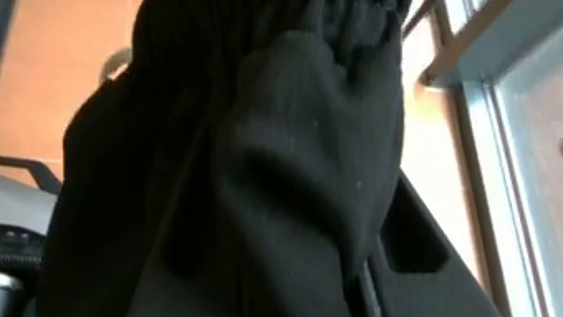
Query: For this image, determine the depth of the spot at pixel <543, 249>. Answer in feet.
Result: 4.4 feet.
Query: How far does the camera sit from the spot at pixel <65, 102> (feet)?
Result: 4.1 feet.
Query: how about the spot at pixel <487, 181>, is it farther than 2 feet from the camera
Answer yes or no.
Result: Yes.
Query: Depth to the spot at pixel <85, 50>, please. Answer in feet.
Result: 4.3 feet.
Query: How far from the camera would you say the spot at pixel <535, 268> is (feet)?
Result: 4.4 feet.
